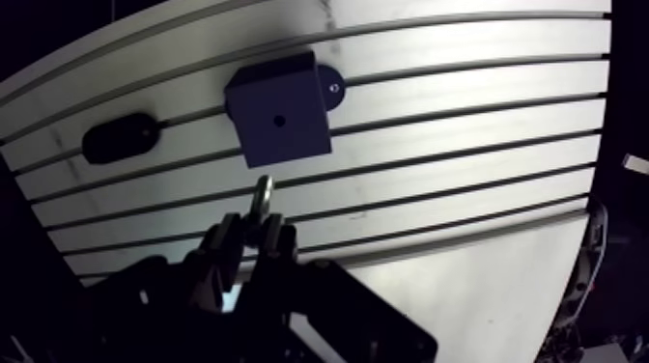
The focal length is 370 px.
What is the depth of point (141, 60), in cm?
32.8
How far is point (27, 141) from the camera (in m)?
0.367
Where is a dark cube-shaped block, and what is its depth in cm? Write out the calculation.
Position in the image: (273, 94)
Edge pixels: (232, 121), (324, 101)
Size in the image = √((324 − 232)² + (121 − 101)²) = 94 px
Physical size ≈ 7.6 cm
Depth = focal length × physical size ÷ size in the image = 370 × 7.6 ÷ 94 = 29.9 cm
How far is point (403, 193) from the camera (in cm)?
42.0
